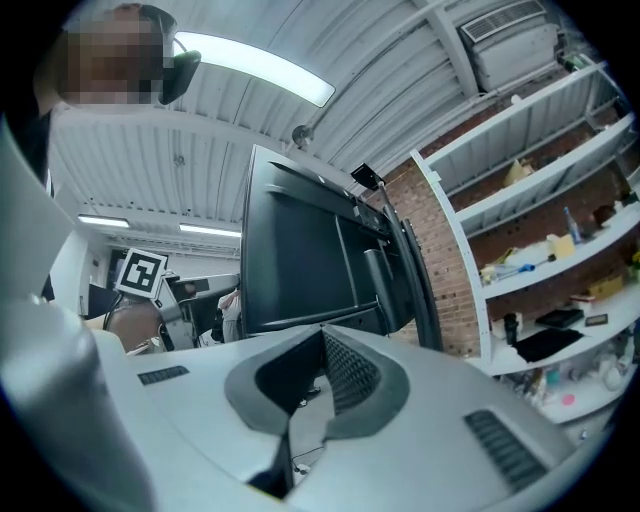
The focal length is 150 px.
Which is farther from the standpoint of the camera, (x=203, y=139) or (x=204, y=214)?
(x=204, y=214)

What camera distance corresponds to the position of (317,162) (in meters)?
1.78

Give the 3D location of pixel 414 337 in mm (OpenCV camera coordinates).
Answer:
(977, 873, 1287)

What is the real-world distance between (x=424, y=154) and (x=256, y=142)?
186.2 cm

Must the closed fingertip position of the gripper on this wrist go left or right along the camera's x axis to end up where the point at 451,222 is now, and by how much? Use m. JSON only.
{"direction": "right", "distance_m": 0.734}

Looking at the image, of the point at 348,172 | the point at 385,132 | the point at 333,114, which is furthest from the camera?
the point at 348,172

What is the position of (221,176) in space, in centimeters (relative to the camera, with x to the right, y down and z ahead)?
(-139.0, -108.5, 177.2)

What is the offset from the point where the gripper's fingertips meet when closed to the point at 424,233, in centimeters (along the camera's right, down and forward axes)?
(106.8, -25.3, 123.7)

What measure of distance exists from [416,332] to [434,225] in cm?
109.5

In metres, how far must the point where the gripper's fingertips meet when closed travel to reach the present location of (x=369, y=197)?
2.13

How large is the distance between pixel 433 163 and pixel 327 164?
4.789 ft

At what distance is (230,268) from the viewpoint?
3986 millimetres

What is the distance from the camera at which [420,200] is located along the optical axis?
4.519 ft

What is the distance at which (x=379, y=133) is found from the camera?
4.951 feet

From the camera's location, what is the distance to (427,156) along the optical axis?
50.93 inches

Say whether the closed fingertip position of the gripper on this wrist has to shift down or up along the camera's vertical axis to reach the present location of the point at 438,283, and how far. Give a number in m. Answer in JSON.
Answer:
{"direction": "down", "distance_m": 0.235}

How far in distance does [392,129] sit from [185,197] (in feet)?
10.56

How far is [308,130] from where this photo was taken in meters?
1.09

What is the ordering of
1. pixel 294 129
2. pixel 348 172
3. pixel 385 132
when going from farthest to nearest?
1. pixel 348 172
2. pixel 385 132
3. pixel 294 129

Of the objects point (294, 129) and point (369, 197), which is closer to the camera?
point (294, 129)

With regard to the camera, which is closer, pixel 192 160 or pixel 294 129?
pixel 294 129

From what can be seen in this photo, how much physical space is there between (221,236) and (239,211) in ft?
3.65

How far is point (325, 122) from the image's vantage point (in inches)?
53.61

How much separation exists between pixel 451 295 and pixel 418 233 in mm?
688

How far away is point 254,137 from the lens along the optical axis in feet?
4.26

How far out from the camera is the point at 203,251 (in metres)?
3.49

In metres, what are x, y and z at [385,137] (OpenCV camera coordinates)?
(0.838, -1.479, 1.555)
